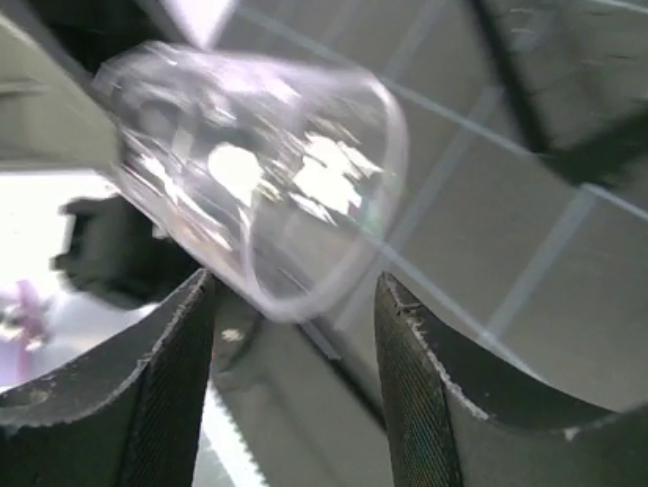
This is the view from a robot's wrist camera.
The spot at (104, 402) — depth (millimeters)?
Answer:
About 71 mm.
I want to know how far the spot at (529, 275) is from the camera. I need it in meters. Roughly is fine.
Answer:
Maybe 0.38 m.
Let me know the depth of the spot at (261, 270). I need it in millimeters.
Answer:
Estimated at 147 mm.
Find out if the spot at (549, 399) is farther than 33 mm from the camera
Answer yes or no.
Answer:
yes
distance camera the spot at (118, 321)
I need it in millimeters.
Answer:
I'd estimate 712 mm.
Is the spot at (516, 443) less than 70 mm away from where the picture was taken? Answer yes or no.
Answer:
yes
